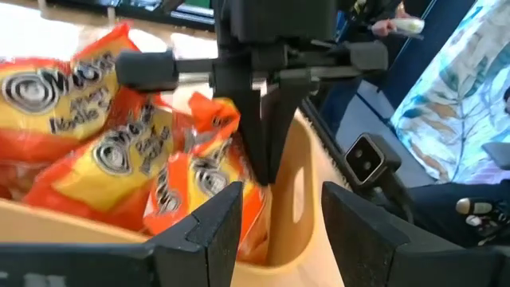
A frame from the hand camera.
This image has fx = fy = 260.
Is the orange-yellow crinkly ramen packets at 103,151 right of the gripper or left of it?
It's left for the orange-yellow crinkly ramen packets at 103,151.

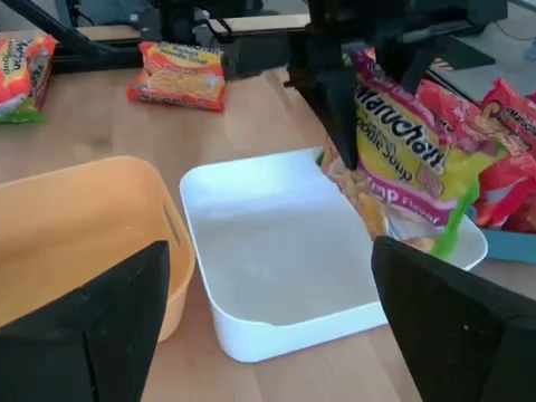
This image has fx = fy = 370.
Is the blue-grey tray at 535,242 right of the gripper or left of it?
It's right for the blue-grey tray at 535,242.

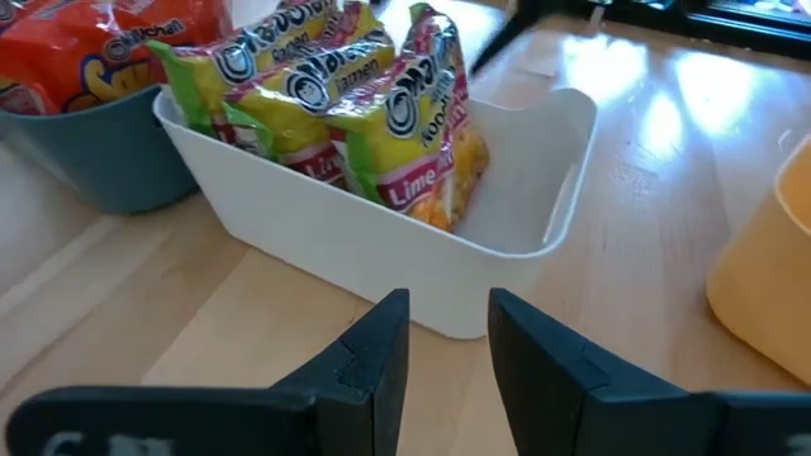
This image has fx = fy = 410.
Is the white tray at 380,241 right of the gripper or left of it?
It's left for the white tray at 380,241.

